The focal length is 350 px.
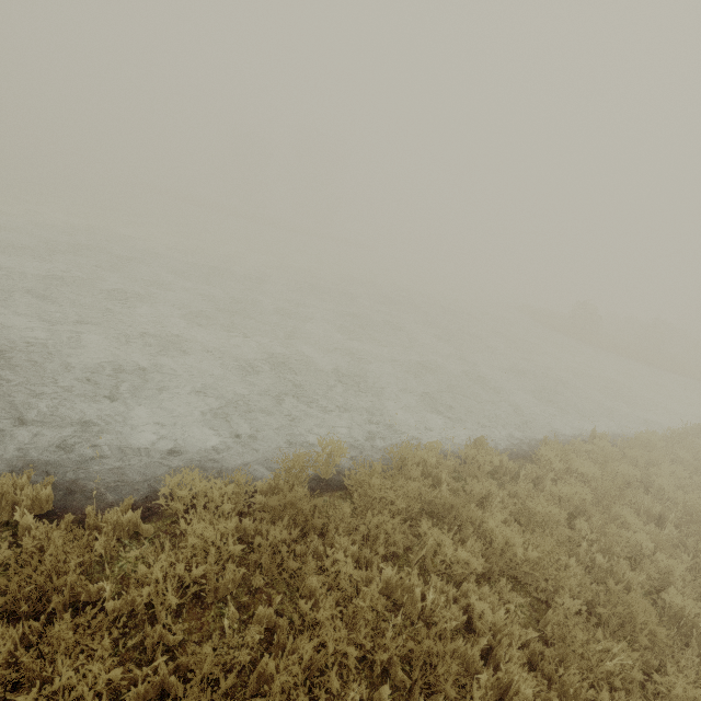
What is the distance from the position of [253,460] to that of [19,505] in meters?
2.63

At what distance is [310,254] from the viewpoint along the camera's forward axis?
110 ft

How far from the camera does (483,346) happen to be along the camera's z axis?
1678cm

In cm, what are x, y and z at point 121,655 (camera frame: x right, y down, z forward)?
(-184, 244, 281)

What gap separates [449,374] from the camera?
1182 centimetres

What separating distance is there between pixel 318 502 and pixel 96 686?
86.4 inches

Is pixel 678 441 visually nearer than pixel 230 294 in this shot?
Yes

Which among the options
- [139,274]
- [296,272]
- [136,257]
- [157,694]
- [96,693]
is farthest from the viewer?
[296,272]

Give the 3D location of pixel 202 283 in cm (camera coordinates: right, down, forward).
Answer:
(-592, -269, 1398)

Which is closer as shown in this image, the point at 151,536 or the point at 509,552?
the point at 151,536

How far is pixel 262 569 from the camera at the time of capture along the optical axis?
377cm

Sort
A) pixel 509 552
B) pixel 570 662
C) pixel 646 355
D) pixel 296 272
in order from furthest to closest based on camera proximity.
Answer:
1. pixel 646 355
2. pixel 296 272
3. pixel 509 552
4. pixel 570 662

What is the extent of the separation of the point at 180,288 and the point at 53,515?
33.2ft

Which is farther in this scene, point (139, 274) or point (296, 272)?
point (296, 272)

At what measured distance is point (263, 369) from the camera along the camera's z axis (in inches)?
333

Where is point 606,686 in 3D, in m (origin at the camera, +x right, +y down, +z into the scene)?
(2.31, 3.03, 3.17)

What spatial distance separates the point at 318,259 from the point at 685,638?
3088cm

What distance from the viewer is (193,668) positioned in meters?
2.76

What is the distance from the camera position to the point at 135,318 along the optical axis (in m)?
9.19

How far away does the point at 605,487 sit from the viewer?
6.34 meters

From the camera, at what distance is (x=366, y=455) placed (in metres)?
6.27

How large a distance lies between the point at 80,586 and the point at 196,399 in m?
3.81
